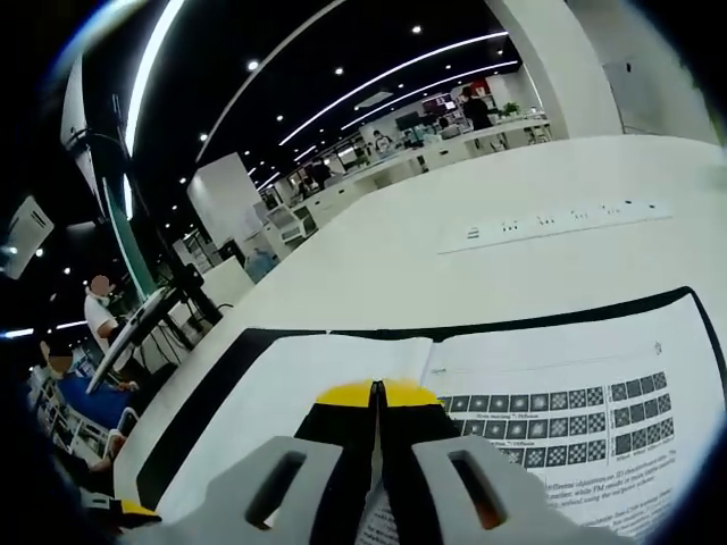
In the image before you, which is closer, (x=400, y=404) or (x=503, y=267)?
(x=400, y=404)

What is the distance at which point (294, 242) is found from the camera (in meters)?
3.11

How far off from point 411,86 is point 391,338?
679.2 cm

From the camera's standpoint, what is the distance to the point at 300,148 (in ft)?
16.41

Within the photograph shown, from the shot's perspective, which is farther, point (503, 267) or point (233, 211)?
point (233, 211)

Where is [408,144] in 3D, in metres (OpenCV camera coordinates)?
(0.831, -3.150, 4.970)

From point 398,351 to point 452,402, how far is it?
5.6 cm

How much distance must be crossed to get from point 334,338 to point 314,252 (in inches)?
13.30

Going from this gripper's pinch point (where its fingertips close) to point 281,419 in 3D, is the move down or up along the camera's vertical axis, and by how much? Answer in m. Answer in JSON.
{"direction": "down", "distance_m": 0.036}

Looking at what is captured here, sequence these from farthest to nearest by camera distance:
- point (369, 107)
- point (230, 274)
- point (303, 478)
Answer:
point (369, 107), point (230, 274), point (303, 478)

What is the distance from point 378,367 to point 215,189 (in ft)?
15.92

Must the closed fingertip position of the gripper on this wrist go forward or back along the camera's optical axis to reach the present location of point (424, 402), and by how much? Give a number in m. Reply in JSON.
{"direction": "back", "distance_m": 0.042}

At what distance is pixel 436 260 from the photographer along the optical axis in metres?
0.24

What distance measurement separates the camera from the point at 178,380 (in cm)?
28.2

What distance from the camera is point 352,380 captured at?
0.467 ft

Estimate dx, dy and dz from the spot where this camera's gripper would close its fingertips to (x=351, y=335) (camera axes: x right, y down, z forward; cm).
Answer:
(-2.2, -1.4, 7.1)

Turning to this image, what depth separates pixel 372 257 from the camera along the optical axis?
325 millimetres

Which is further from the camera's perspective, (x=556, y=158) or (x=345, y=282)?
(x=556, y=158)

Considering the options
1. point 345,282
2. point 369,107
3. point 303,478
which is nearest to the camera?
point 303,478

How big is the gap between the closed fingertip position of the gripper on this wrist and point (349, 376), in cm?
2.9

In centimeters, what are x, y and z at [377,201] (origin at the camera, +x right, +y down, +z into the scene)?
(1.4, -22.7, 68.0)

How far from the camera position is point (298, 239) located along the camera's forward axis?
3.04 meters

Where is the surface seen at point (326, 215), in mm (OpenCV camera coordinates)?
(-519, -715, 2593)

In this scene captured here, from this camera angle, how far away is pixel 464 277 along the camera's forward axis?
192 millimetres

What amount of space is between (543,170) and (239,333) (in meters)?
0.59

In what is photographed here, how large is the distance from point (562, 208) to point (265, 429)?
13.84 inches

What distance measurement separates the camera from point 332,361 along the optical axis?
169 millimetres
